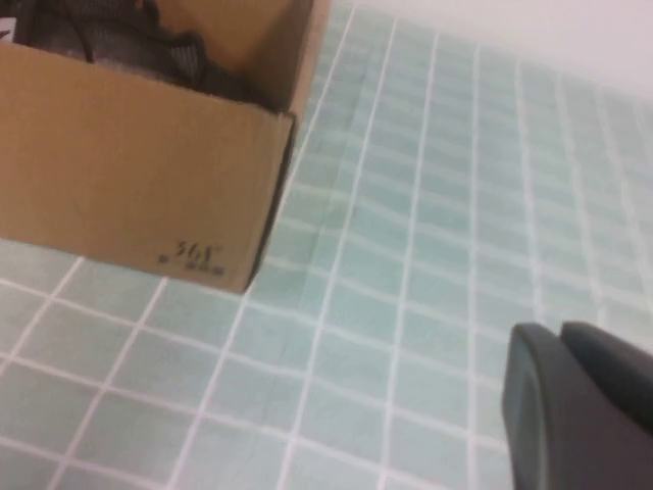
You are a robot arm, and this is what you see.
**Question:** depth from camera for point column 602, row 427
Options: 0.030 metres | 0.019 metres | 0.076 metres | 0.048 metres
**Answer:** 0.048 metres

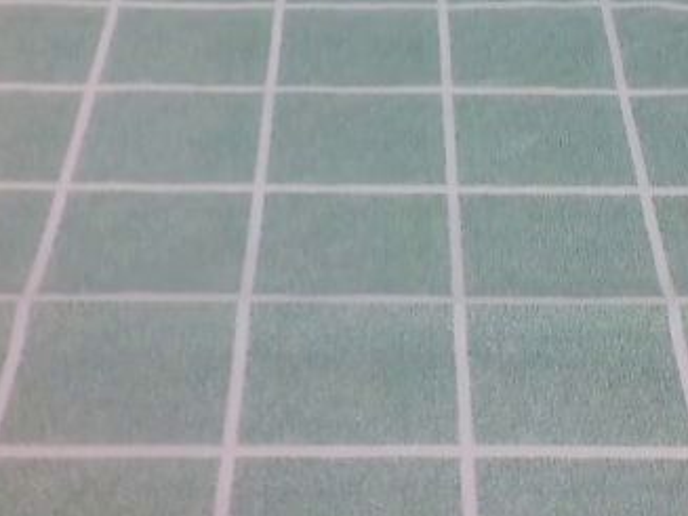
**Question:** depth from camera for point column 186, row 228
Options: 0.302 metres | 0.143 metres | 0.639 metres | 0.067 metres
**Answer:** 0.302 metres

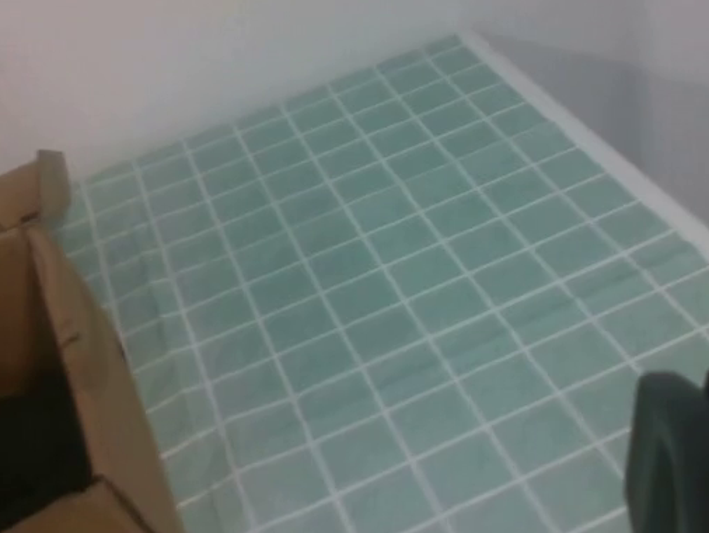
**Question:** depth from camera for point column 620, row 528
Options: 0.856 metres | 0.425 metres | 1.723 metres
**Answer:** 0.425 metres

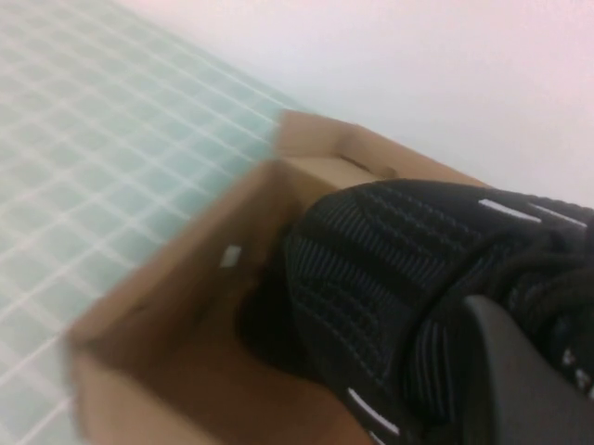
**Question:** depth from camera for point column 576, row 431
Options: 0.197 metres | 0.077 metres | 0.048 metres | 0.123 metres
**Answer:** 0.048 metres

